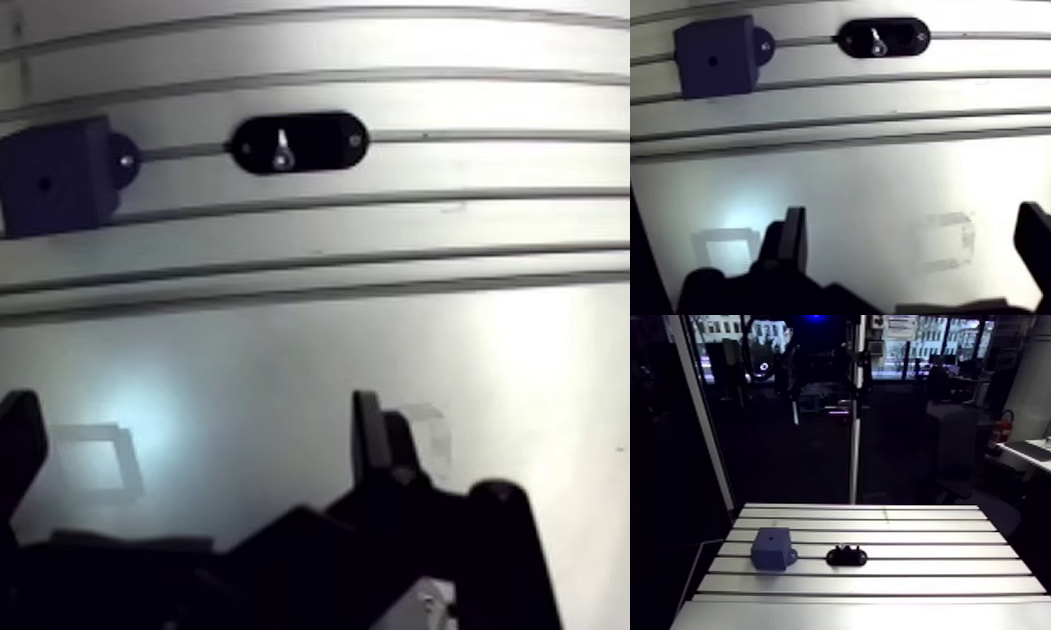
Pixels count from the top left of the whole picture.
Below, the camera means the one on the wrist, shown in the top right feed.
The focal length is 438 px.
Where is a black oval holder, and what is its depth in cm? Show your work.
Location: (883, 36)
Endpoints: (834, 39), (929, 36)
Apparent size = sqrt((929 - 834)^2 + (39 - 36)^2) = 95 px
Physical size ≈ 10.8 cm
Distance = focal length * physical size / apparent size = 438 * 10.8 / 95 = 49.8 cm
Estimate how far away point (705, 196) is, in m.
0.548
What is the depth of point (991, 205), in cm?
57.5
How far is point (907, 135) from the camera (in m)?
0.538
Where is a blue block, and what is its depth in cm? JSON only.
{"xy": [715, 54], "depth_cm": 41.5}
